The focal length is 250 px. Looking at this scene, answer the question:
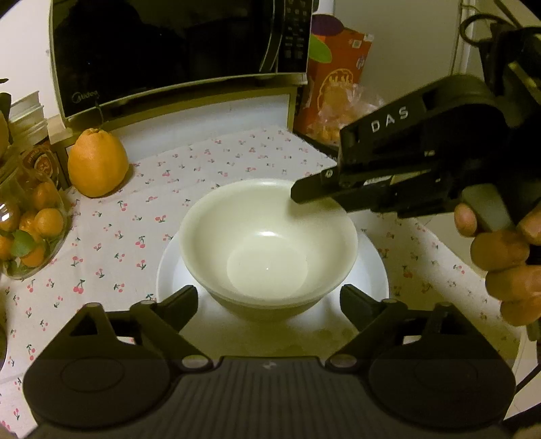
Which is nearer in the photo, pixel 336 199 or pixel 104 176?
pixel 336 199

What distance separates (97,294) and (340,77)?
0.762 meters

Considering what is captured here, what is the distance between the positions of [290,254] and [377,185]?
82 millimetres

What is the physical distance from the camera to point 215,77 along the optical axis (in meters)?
0.347

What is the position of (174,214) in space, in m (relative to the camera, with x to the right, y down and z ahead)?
(-0.113, -0.017, 0.287)

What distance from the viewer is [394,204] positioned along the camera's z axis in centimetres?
16.6

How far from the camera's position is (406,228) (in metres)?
0.292

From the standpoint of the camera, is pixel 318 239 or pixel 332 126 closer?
pixel 318 239

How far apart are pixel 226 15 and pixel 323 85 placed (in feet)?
1.350

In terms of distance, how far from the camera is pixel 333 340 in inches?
6.38

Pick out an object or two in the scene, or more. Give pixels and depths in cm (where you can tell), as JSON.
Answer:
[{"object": "fruit jar", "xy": [28, 230]}, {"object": "white plate", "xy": [373, 266], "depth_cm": 19.1}, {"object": "orange", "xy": [97, 164], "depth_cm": 26.6}, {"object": "white bowl", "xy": [266, 243], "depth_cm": 19.5}, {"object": "black microwave", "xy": [176, 50], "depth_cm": 27.9}]

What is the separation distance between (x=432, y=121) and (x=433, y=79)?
0.706m

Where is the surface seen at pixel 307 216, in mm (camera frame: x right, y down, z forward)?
(29, -10, 189)

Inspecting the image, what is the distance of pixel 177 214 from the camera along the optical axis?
0.943ft

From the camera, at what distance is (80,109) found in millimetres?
250

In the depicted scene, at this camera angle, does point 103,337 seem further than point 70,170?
No

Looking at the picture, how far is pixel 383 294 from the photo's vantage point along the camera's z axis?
17.0cm

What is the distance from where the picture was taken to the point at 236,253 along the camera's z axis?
0.618ft
